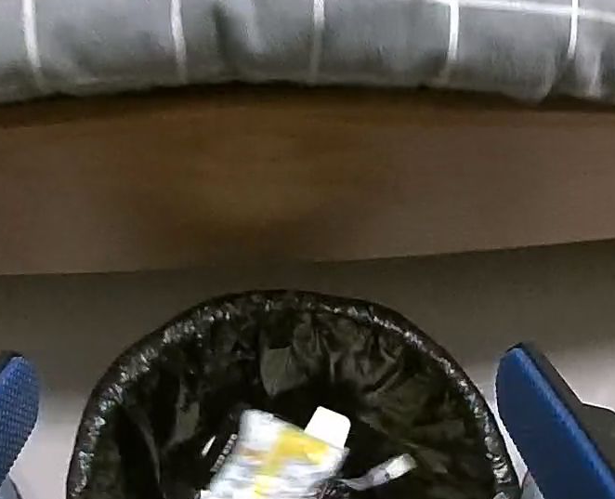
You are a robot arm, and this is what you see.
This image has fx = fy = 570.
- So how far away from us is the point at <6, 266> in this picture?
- About 34.3 cm from the camera.
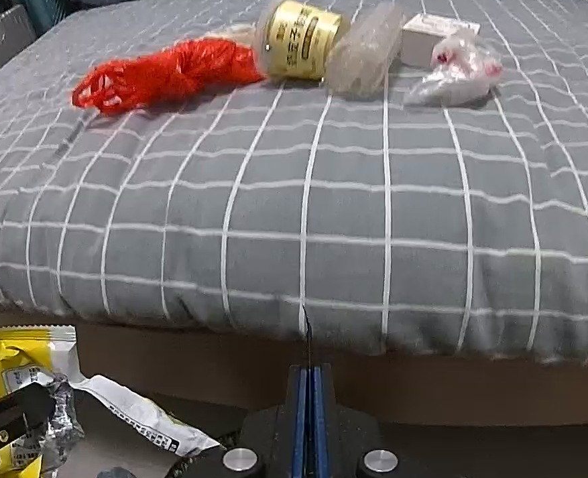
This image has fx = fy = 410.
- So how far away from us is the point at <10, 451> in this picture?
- About 13.3 cm from the camera.
